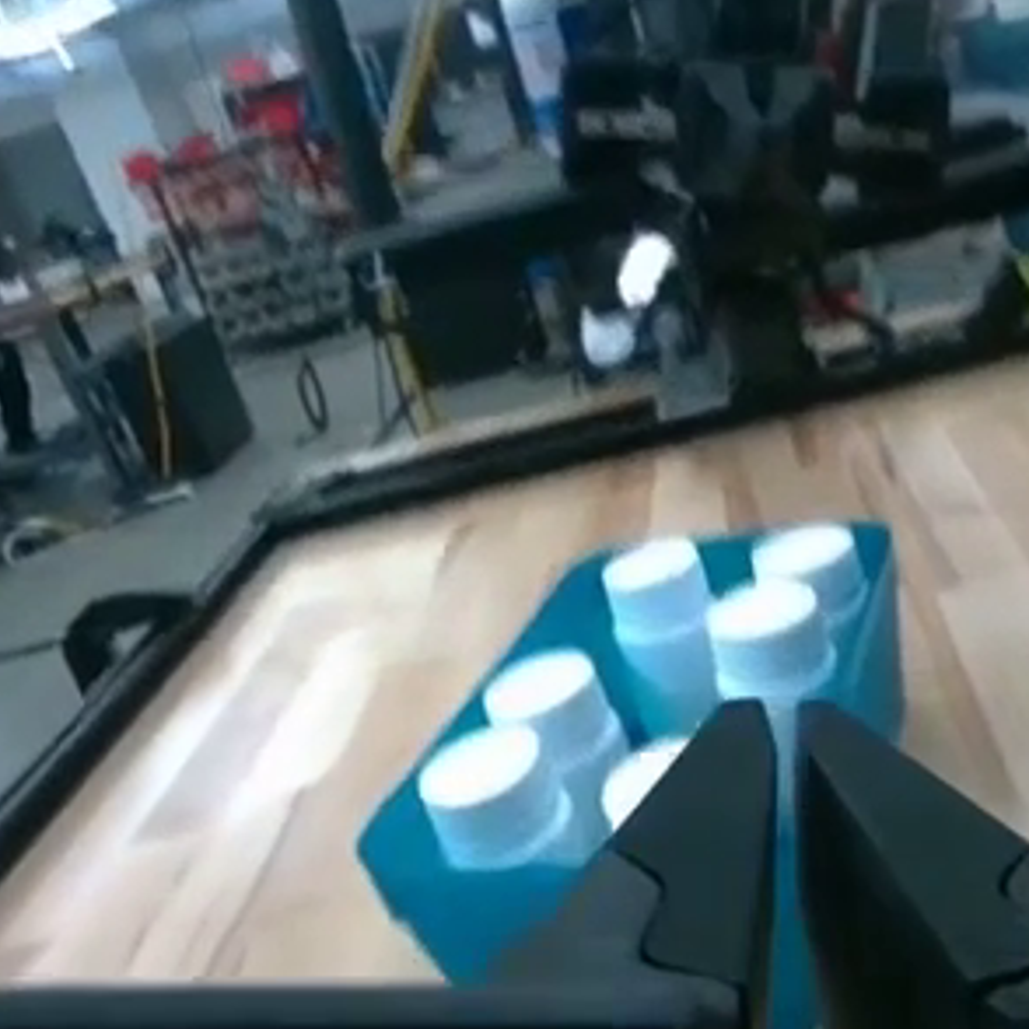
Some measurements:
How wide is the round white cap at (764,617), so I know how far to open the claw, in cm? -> 3.5 cm
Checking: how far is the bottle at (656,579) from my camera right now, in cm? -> 40.5 cm
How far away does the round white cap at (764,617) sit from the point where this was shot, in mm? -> 359 mm
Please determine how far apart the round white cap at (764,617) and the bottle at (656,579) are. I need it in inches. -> 2.3 in
